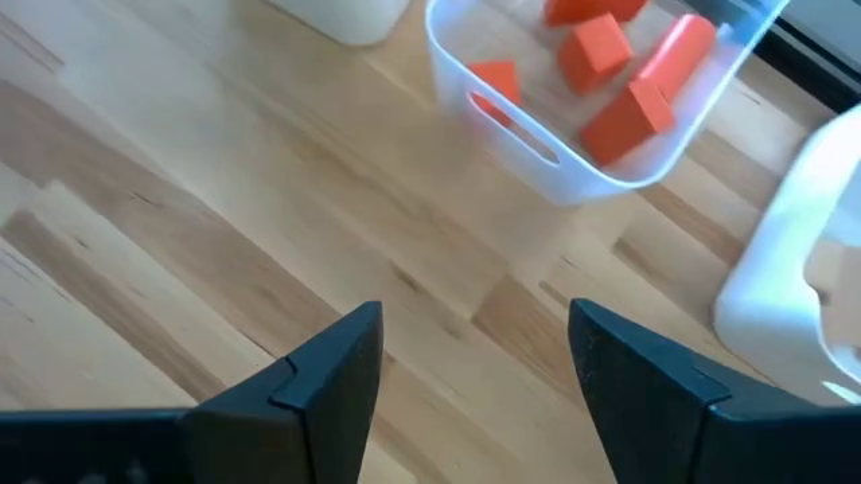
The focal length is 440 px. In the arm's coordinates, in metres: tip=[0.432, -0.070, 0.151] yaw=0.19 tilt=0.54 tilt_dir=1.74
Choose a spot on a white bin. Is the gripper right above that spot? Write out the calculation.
White bin: pixel (479, 28)
Spot straight below the gripper: (451, 322)
Offset right in the picture ≈ 0.019 m
Offset up in the picture ≈ 0.199 m
Picture right, in the arm's axes = (cos(yaw), sin(yaw)) = (cos(0.19), sin(0.19)) = (0.982, 0.189)
Picture up, in the arm's axes = (-sin(yaw), cos(yaw)) = (-0.189, 0.982)
Move = offset right × picture right + offset up × picture up = 0.019 × (0.982, 0.189) + 0.199 × (-0.189, 0.982) = (-0.019, 0.199) m
Goal = tip + move = (0.432, -0.070) + (-0.019, 0.199) = (0.413, 0.129) m
Distance to move = √((-0.019)² + 0.199²) = 0.200 m
Lined up (within 0.02 m)? 0.200 ≥ 0.02, so no
